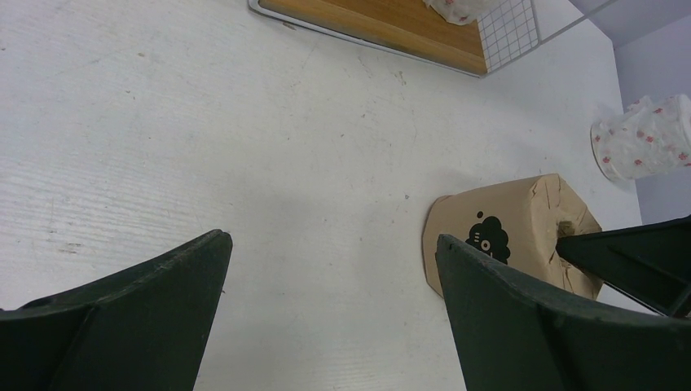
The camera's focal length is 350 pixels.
I want to know how far the spot at pixel (672, 133) is from the camera. Give it in cm. Number only. -> 50.2
what depth is the spot at pixel (495, 178) at
Give it in cm. Number only. -> 42.1
Distance of the spot at pixel (275, 236) from the lens, in cm? Number only. -> 26.0
How far is the spot at pixel (458, 59) from me, looking through this camera, in cm? Number only. -> 40.8
